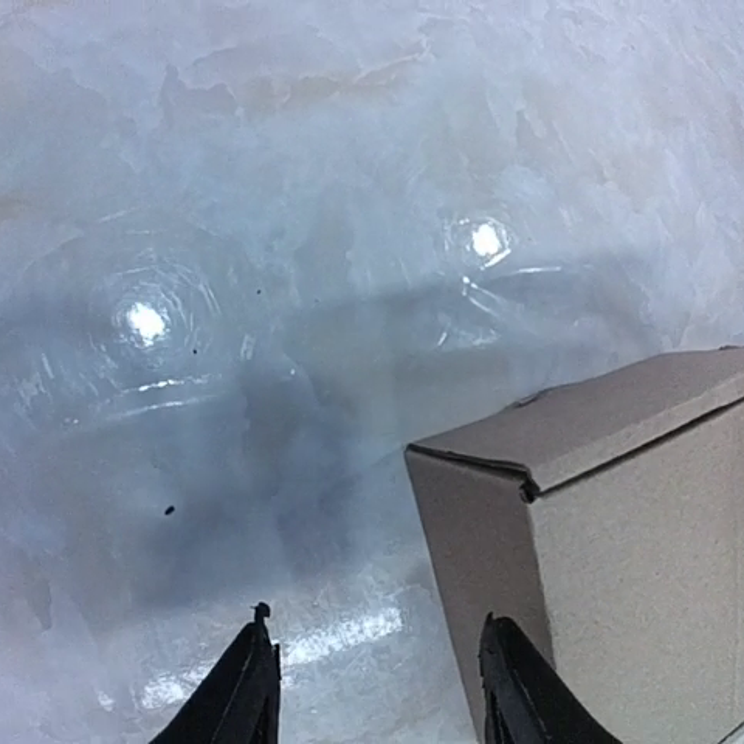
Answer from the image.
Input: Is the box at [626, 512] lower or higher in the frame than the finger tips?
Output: Higher.
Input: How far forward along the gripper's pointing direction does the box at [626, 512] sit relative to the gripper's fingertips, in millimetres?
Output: 11 millimetres.
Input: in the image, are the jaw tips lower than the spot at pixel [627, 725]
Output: No.
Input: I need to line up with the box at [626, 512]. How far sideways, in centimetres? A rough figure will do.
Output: 5 centimetres right.
